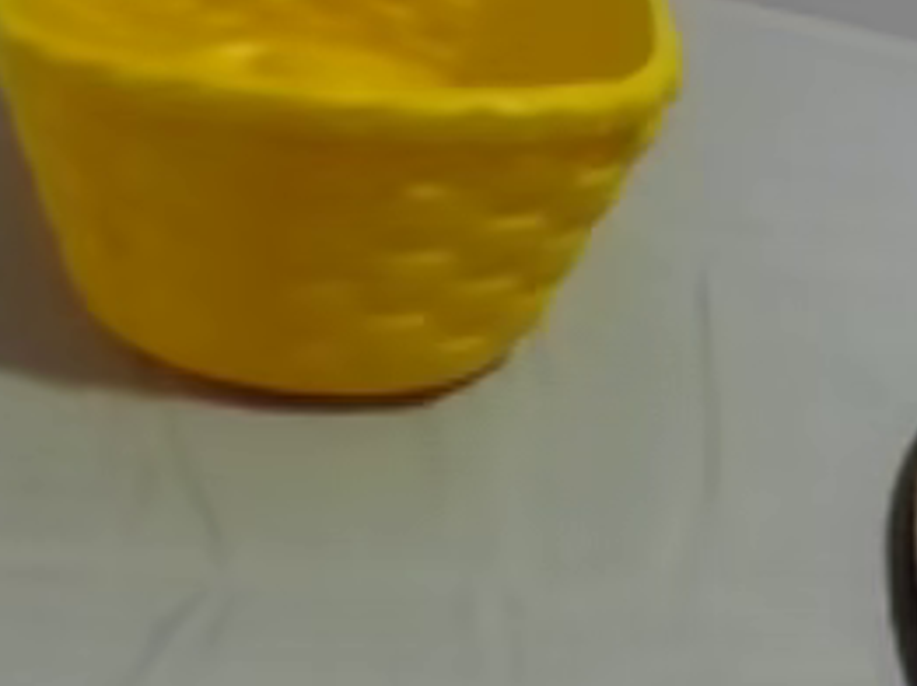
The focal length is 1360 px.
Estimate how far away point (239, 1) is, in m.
0.505
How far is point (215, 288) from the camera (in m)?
0.358
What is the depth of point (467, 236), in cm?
34.2
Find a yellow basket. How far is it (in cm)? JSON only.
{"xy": [421, 8], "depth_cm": 50.9}
